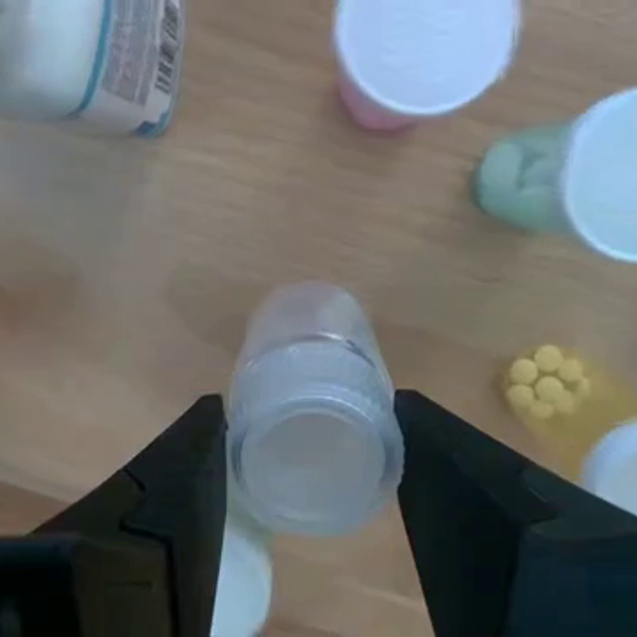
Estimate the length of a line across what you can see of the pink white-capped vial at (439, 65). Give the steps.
True size ≈ 2.4 cm
Edges: (340, 65), (506, 65)
Size in pixels = 506 - 340 = 166 px
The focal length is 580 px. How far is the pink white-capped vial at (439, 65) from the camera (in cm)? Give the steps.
Depth = focal length · true size / size in pixels = 580 · 2.4 / 166 = 8.4 cm
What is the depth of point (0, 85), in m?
0.085
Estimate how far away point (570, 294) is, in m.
0.150
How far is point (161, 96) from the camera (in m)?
0.134
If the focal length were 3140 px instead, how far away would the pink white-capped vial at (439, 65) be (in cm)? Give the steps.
Depth = focal length · true size / size in pixels = 3140 · 2.4 / 166 = 45.4 cm
